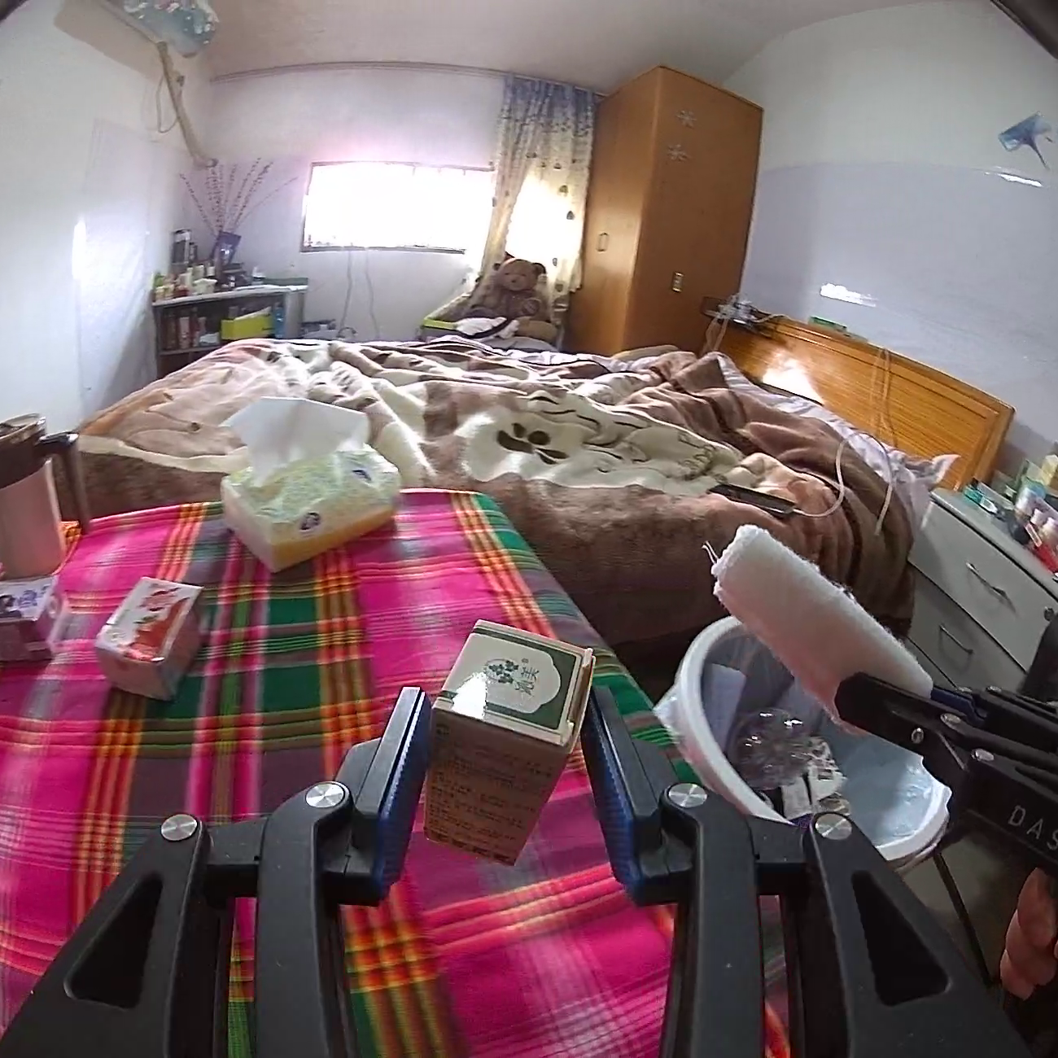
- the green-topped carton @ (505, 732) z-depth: 96 millimeters
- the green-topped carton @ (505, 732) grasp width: 28 millimeters
